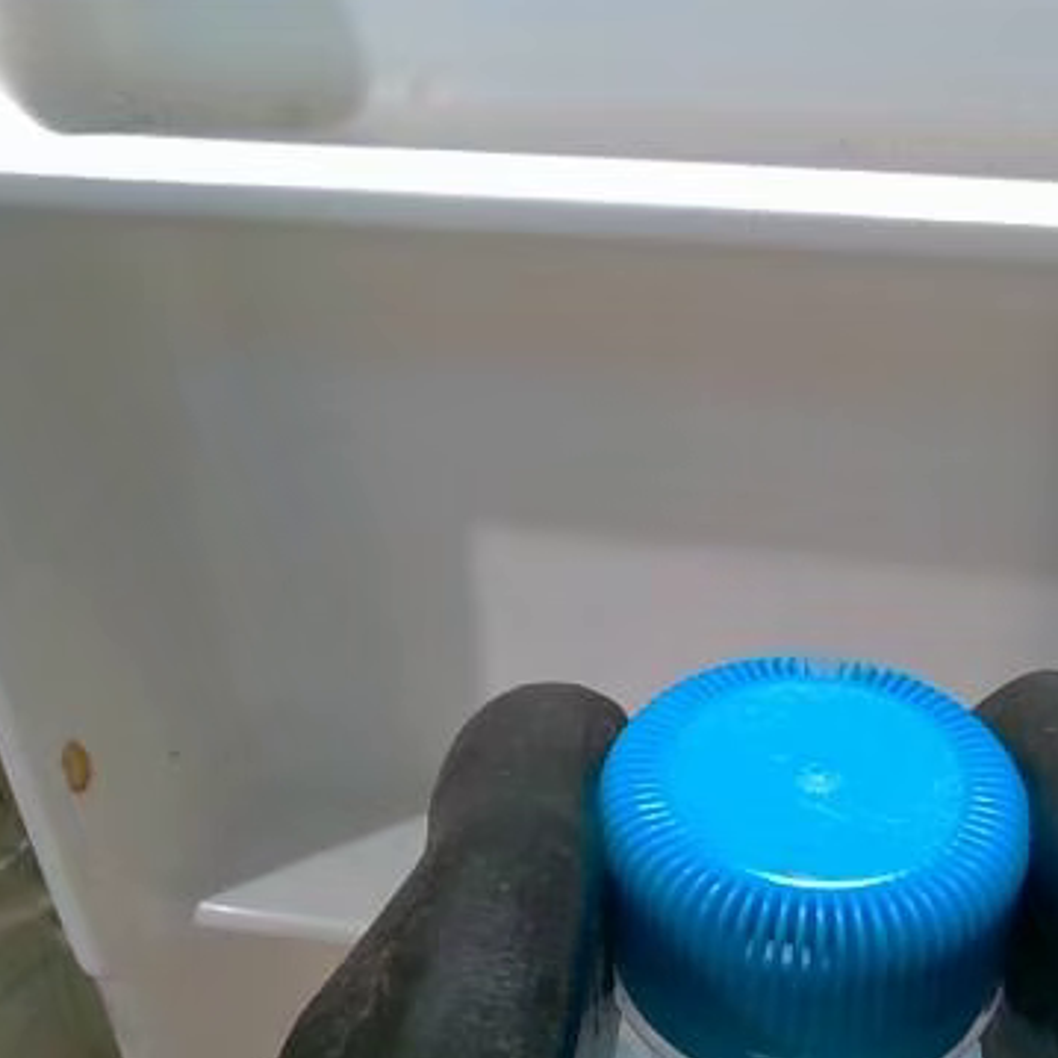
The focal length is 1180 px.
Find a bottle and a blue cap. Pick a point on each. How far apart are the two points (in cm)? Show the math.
Bottle: pixel (826, 947), depth ~ 7.1 cm
Blue cap: pixel (811, 820), depth ~ 7.7 cm
Gap in the image plane ~ 0.7 cm
Depth gap = 7.7 - 7.1 = 0.6 cm
Total distance = sqrt(gap in the image plane**2 + depth gap**2) = sqrt(0.7**2 + 0.6**2) = 0.9 cm
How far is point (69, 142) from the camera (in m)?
0.244
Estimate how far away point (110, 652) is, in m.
0.322
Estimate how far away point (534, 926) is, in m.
0.066
